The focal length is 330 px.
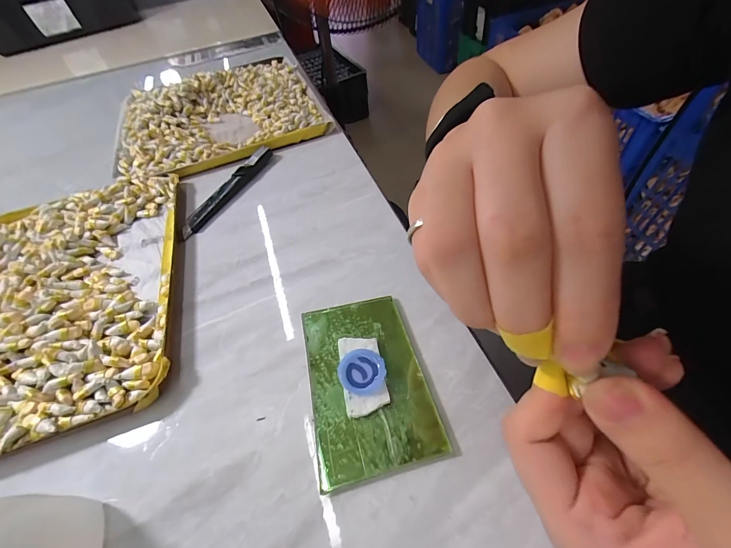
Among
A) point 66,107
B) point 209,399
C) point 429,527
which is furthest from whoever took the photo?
point 66,107

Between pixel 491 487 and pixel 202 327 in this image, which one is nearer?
pixel 491 487

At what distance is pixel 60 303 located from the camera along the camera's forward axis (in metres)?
0.240

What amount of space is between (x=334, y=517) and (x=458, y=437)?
7.4 centimetres

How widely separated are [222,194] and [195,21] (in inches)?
31.46

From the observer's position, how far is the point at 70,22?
63.8 centimetres

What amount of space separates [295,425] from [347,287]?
0.320 ft

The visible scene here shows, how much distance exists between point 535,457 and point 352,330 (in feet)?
0.400

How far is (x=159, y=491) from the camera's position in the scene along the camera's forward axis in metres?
0.173

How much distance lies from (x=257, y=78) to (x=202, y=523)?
46.8 centimetres

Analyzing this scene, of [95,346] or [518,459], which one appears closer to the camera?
[518,459]

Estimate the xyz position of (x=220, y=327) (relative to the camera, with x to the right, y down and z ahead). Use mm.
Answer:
(-103, 38, 232)

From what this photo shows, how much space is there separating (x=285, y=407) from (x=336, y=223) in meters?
0.155

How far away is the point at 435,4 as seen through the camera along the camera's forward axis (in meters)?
1.883

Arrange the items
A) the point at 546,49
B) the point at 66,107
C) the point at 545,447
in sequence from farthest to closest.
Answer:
the point at 66,107, the point at 546,49, the point at 545,447

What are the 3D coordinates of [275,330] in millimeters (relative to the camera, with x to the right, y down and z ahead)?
(-62, 39, 226)

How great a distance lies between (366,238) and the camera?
10.67 inches

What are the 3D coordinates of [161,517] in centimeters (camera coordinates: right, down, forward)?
(-10.4, 12.3, 16.6)

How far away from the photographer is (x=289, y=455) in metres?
0.178

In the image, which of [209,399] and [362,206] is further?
[362,206]

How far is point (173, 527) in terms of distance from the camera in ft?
0.535

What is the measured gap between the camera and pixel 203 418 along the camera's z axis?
7.61 inches

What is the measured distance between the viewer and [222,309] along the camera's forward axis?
241mm
